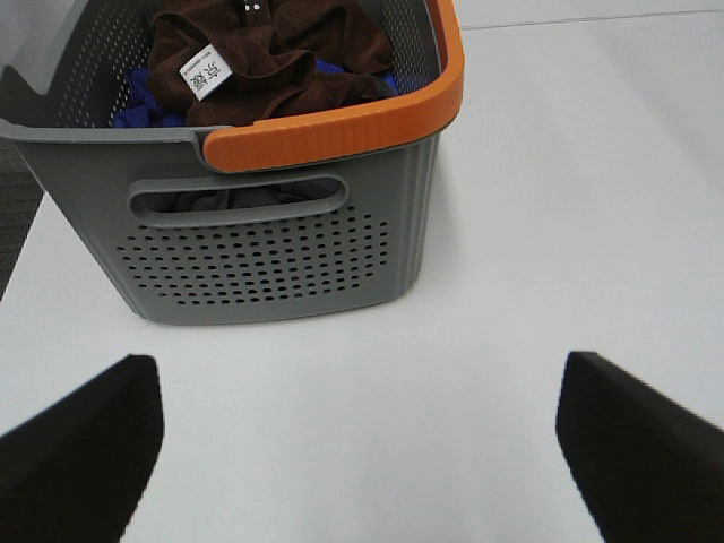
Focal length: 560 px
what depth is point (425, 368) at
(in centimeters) 40.1 cm.
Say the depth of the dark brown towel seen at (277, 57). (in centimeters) 43.7 cm.
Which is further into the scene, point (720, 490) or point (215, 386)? Point (215, 386).
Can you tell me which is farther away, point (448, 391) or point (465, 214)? Point (465, 214).
